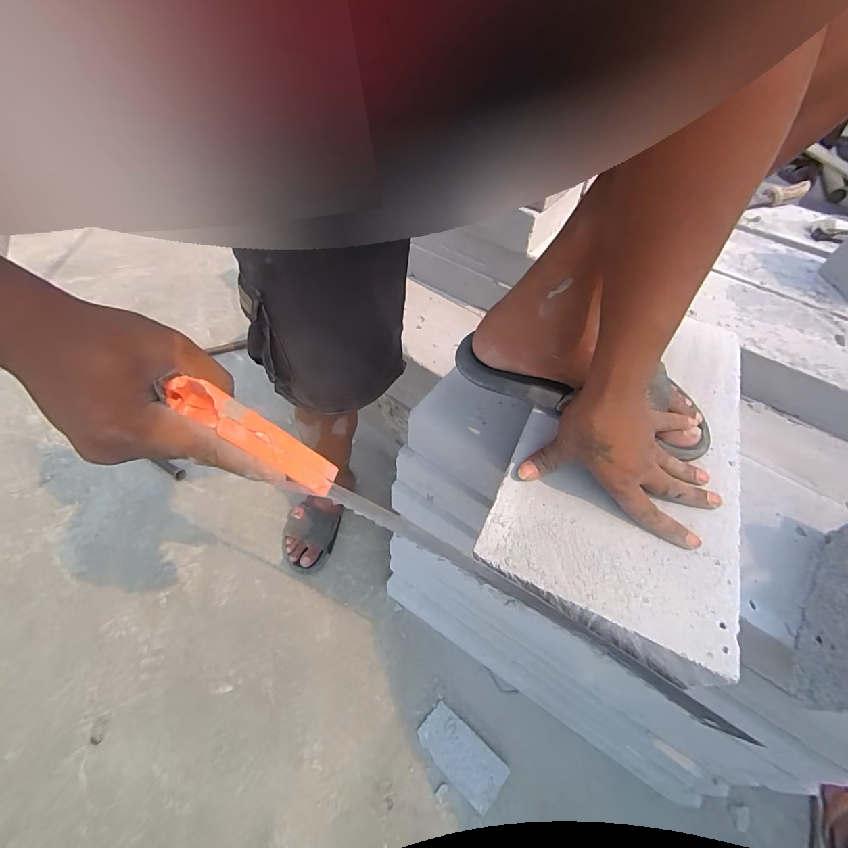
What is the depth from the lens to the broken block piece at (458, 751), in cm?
70.4
